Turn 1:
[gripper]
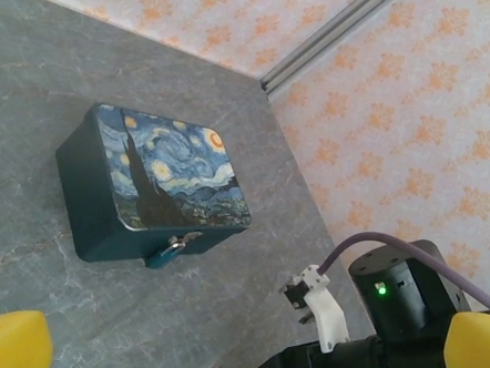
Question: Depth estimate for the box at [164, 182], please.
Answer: 40.8 centimetres

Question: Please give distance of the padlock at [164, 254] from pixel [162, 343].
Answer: 8.2 centimetres

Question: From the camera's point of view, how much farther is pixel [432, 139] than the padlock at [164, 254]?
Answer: 31.9 centimetres

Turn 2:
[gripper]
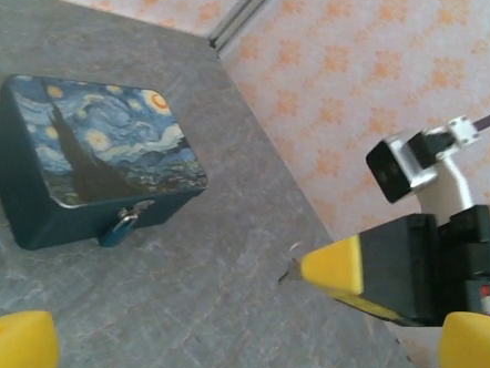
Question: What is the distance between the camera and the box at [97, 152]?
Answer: 36.6 centimetres

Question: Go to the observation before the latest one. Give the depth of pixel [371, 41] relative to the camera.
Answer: 82.1 centimetres

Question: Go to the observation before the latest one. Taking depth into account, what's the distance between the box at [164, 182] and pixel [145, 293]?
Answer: 11.1 centimetres

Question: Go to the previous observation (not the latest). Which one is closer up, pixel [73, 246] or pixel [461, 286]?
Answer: pixel [461, 286]

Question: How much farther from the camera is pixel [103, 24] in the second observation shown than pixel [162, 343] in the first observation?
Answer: 20.8 centimetres

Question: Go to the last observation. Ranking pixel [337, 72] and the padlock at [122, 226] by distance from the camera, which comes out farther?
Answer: pixel [337, 72]

